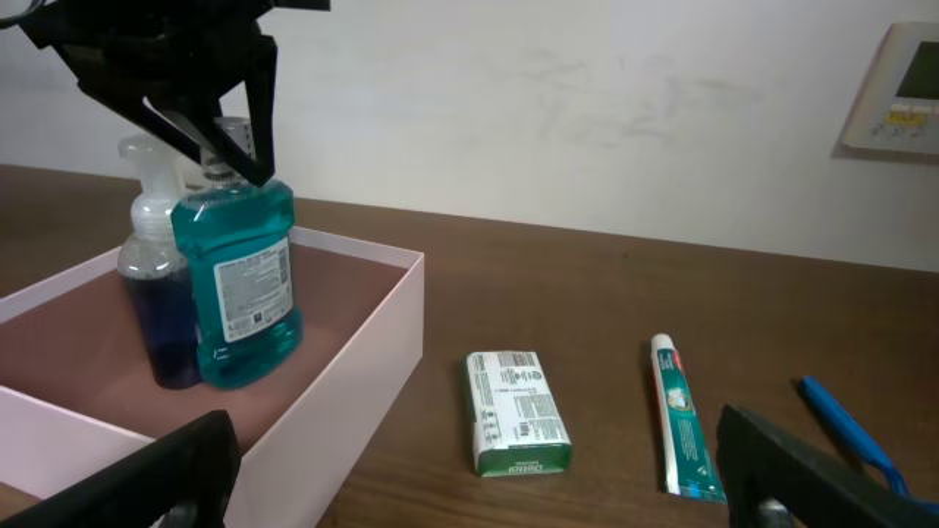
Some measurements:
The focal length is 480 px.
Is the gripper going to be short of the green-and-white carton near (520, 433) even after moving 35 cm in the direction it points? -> No.
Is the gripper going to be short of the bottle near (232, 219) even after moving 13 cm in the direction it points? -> Yes.
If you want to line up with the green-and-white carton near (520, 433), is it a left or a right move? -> Right.
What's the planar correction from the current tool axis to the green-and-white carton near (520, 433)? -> Right: 3.2 cm / down: 13.8 cm.
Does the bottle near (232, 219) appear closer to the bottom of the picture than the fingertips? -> No.
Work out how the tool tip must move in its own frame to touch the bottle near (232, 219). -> Left: 13.6 cm / down: 2.0 cm / forward: 18.7 cm.
